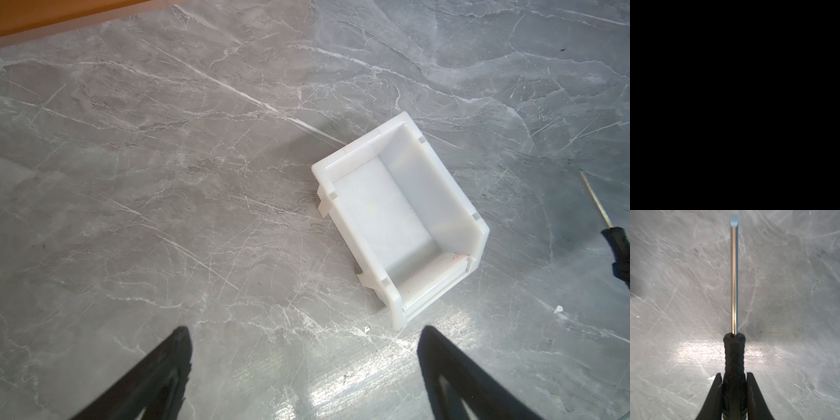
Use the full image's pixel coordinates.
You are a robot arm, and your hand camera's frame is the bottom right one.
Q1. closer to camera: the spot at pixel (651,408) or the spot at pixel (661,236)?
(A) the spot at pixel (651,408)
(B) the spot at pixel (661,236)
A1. (B)

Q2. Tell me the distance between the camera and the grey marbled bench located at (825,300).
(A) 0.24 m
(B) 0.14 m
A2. (B)

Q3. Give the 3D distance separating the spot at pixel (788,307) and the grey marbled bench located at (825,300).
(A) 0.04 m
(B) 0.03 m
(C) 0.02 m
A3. (A)

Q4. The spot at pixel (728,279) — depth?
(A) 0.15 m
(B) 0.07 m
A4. (A)

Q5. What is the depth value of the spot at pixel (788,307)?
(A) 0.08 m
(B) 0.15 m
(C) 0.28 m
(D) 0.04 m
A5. (B)

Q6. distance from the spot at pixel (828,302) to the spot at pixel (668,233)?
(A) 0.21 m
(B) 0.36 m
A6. (A)

